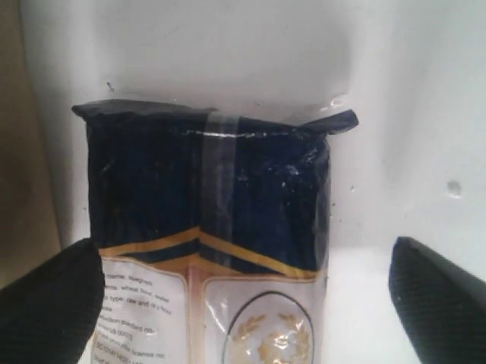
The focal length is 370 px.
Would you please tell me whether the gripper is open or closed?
The gripper is open.

the move, not forward, that aims the claw at the packet at <209, 190>?
left: 1.1 cm, up: 2.6 cm

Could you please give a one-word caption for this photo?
Packet

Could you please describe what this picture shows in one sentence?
A shiny plastic packet, dark blue on top and white below with gold stripes between, lies on a white surface between two dark, blurry gripper fingers.

How much distance separates the camera from the packet at <209, 190>?
around 11.1 cm

